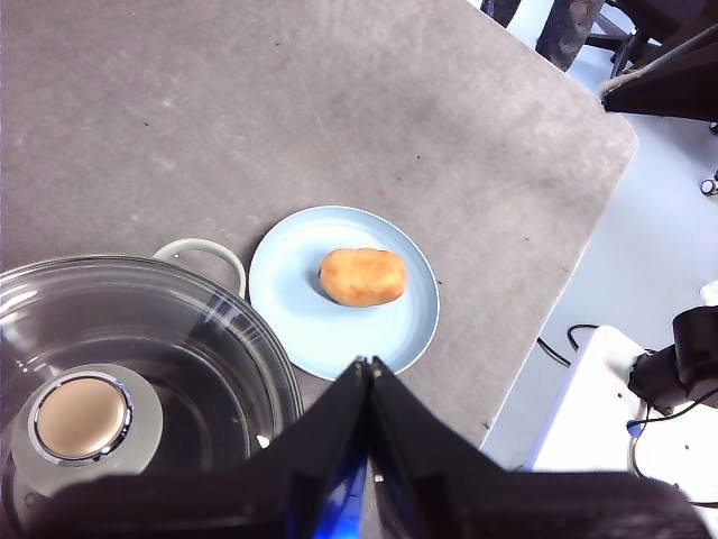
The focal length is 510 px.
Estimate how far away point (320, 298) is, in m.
0.53
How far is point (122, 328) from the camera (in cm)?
37.2
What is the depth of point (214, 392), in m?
0.38
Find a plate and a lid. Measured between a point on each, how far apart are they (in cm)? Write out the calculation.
Plate: pixel (304, 326), depth ~ 51.3 cm
Lid: pixel (125, 372), depth ~ 28.6 cm
Gap across the image ~ 7.2 cm
Depth gap = 51.3 - 28.6 = 22.7 cm
Straight-line distance = sqrt(gap across the image**2 + depth gap**2) = sqrt(7.2**2 + 22.7**2) = 23.8 cm
